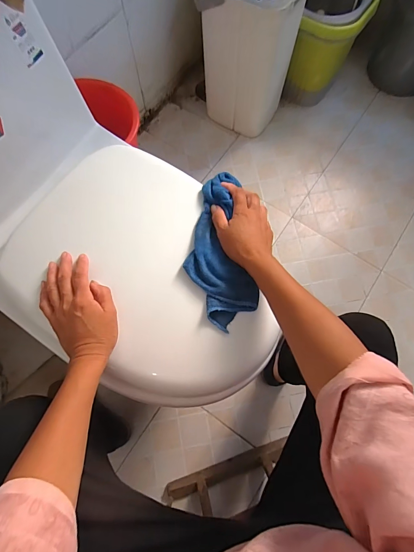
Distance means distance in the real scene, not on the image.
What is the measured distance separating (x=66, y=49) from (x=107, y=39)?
139 mm

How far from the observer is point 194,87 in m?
1.15

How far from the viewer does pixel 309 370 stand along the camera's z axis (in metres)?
0.33

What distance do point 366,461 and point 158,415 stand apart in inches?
26.23

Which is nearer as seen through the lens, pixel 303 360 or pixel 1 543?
pixel 1 543

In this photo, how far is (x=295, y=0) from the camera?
2.347ft

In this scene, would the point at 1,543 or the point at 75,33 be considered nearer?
the point at 1,543

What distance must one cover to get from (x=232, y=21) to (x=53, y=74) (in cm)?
49.9

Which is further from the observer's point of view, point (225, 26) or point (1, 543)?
point (225, 26)

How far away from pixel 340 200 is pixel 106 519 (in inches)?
38.59

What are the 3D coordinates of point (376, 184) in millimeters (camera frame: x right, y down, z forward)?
(546, -296, 1024)

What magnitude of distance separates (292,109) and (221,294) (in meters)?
0.96

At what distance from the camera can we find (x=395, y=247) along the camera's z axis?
3.108 ft

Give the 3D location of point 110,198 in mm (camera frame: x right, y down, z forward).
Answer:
(-158, -127, 522)

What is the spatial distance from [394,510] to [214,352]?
0.26 metres

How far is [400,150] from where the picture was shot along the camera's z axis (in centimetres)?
106.4

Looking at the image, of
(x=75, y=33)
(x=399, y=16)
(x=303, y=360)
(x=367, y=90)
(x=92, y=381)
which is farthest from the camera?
(x=367, y=90)

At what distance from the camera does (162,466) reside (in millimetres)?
770

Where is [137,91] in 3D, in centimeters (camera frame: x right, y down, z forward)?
(-21.8, -58.1, 100.2)

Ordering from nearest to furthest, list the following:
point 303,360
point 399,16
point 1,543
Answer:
point 1,543 → point 303,360 → point 399,16

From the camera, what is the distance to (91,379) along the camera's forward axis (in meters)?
0.38

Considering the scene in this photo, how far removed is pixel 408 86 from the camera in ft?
3.58

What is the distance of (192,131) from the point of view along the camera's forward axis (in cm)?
108.4
